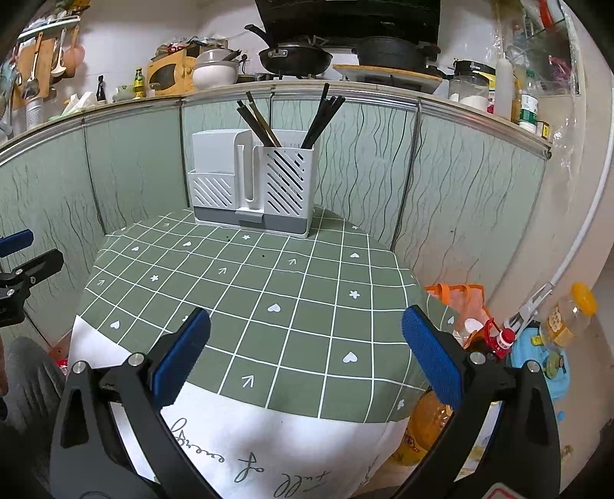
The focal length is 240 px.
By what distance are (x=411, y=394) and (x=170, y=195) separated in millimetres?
1069

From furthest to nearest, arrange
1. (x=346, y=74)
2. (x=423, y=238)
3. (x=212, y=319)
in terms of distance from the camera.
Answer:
1. (x=346, y=74)
2. (x=423, y=238)
3. (x=212, y=319)

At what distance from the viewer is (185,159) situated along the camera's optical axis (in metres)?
0.896

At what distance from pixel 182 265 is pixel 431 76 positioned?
0.883 metres

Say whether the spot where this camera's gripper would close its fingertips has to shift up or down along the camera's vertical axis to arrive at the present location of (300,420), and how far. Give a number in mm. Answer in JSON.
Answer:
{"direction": "down", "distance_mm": 120}

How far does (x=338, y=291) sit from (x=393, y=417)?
183 mm

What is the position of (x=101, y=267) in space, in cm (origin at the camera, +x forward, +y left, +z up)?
(30.3, 36.1, -4.0)

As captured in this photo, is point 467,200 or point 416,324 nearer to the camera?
point 416,324

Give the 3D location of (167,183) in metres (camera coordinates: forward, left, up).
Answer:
(0.869, 0.589, 0.266)

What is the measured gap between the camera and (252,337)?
245 mm

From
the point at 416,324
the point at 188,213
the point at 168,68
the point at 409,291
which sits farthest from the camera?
the point at 168,68

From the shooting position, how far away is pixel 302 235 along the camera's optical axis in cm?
42.9

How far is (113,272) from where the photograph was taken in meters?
0.300

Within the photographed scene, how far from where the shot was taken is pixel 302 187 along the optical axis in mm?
380

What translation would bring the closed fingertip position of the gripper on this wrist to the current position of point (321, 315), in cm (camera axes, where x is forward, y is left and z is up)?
(15.1, -1.9, -4.9)

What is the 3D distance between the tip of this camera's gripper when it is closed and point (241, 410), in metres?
0.135

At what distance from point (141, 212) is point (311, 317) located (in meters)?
0.861

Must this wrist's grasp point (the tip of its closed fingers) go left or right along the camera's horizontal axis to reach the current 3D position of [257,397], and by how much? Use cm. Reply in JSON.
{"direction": "left", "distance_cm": 4.5}

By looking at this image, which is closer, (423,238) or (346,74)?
(423,238)

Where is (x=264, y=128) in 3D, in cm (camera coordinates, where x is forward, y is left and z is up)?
(32.2, 6.0, 17.7)

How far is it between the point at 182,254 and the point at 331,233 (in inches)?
10.90

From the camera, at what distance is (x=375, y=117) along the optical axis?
1.853 ft

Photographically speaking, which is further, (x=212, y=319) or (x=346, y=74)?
(x=346, y=74)

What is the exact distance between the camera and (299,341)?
247 millimetres

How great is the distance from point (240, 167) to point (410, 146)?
459 millimetres

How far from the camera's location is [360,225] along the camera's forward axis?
74.3cm

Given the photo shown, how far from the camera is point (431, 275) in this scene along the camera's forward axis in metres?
0.704
